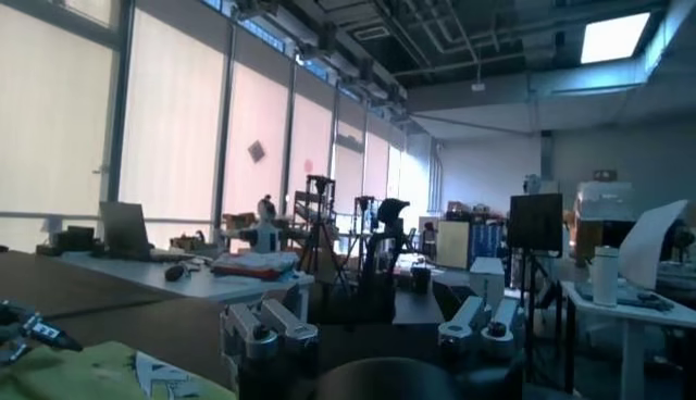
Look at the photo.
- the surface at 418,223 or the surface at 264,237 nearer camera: surface at 264,237
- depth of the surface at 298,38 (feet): 18
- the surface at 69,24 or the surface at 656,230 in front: surface at 656,230
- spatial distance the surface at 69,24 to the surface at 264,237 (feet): 9
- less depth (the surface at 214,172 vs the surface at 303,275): surface at 303,275
